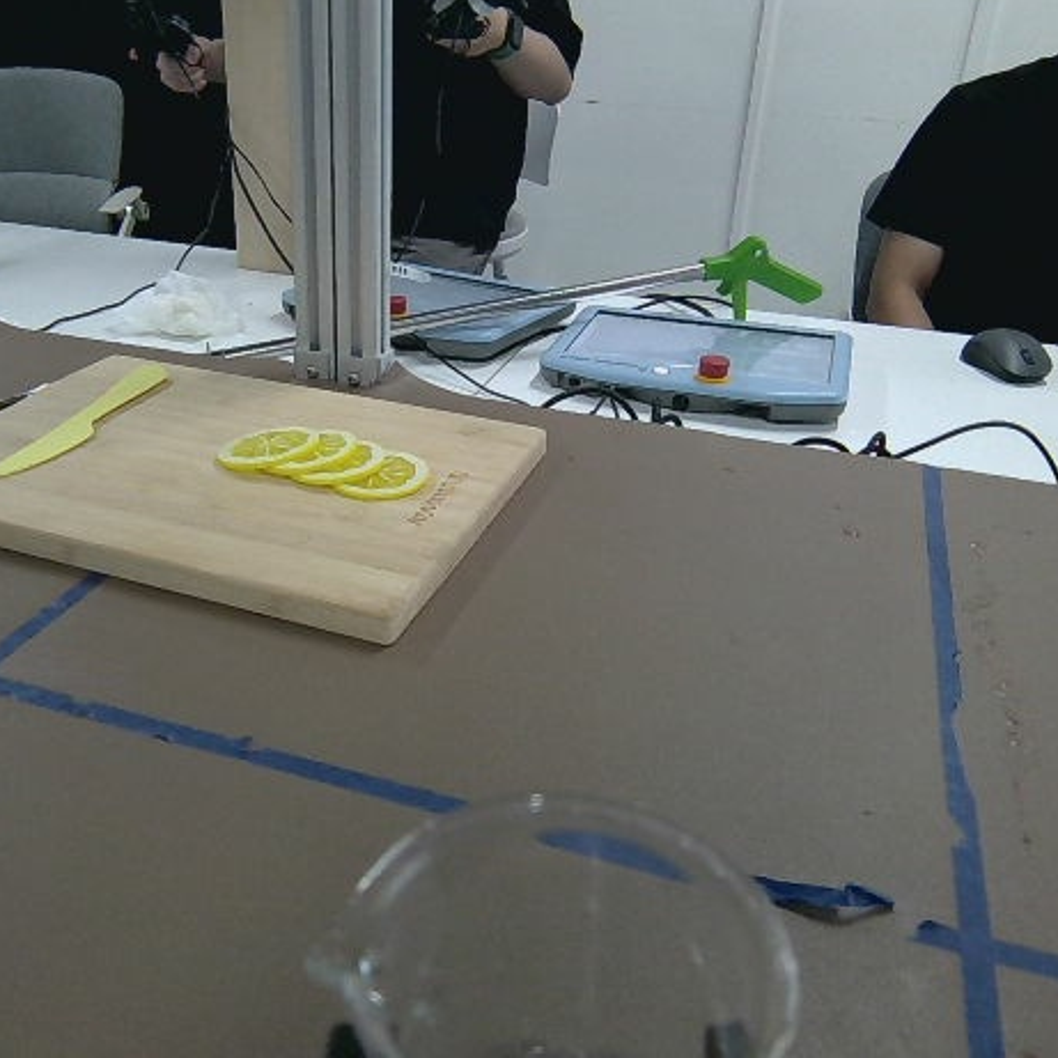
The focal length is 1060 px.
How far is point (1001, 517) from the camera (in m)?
0.61
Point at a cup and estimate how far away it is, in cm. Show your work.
Location: (538, 926)
Opposite edges: (333, 926), (781, 926)
Span in the image = 781 - 333 = 448 px
Actual span ≈ 14.3 cm
Depth = focal length * actual span / span in the image = 1060 * 14.3 / 448 = 33.8 cm
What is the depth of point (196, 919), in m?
0.34
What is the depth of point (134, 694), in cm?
44.5
